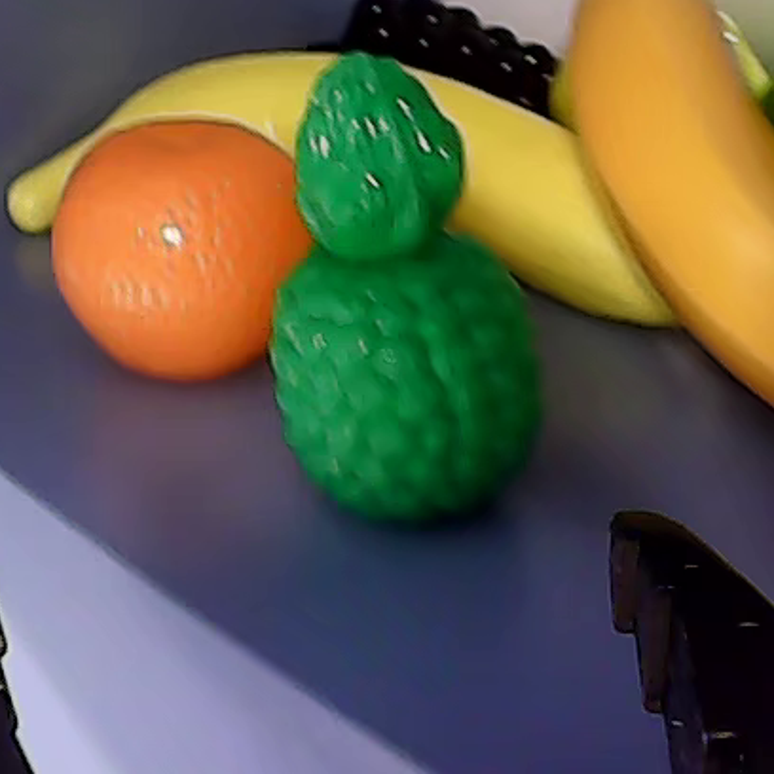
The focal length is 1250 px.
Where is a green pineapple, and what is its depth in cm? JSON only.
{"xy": [397, 321], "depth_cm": 17.9}
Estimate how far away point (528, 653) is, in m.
0.173
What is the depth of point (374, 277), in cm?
18.2
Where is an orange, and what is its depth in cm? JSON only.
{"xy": [175, 243], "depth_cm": 22.0}
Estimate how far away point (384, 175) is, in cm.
17.4
